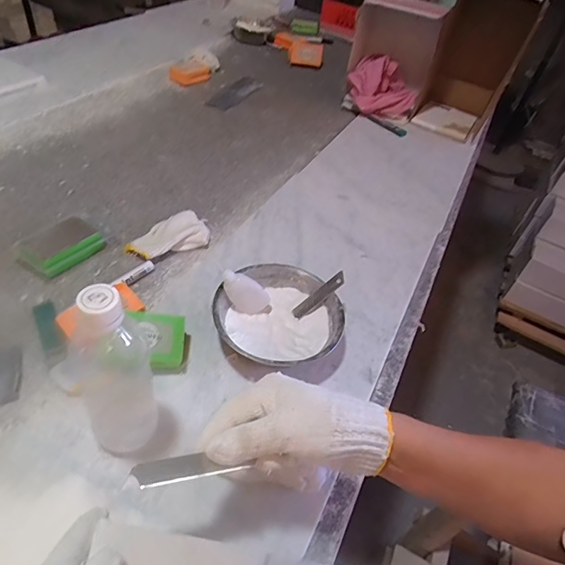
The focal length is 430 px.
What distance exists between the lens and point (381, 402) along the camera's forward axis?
52.8 cm

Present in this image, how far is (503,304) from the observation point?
166.6 cm

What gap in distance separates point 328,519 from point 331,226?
17.71 inches

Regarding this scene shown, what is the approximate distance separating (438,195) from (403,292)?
32.0cm

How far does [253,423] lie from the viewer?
32.3 cm

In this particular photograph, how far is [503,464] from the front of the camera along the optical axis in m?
0.32

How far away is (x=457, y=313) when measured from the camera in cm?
177.1

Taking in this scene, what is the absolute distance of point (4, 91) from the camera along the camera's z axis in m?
0.89

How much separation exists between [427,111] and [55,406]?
110.5 cm

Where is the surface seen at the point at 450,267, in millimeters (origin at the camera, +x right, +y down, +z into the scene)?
(772, -67, 1957)

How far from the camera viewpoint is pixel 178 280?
614 millimetres

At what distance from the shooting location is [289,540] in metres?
0.41

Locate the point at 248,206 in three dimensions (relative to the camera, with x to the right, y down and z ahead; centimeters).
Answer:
(-5.9, -13.4, 75.2)

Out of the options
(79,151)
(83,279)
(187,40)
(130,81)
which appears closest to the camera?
(83,279)

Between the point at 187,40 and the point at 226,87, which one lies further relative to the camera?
the point at 187,40

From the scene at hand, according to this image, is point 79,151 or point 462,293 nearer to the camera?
point 79,151

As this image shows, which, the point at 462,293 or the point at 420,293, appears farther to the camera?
the point at 462,293

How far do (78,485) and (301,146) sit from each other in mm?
789

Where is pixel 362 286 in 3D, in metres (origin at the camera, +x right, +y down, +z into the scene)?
(0.120, 0.006, 0.643)

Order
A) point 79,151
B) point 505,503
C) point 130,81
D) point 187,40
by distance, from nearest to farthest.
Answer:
point 505,503, point 79,151, point 130,81, point 187,40

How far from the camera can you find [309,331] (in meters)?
0.55

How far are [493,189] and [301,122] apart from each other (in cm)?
177.0

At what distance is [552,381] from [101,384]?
1671mm
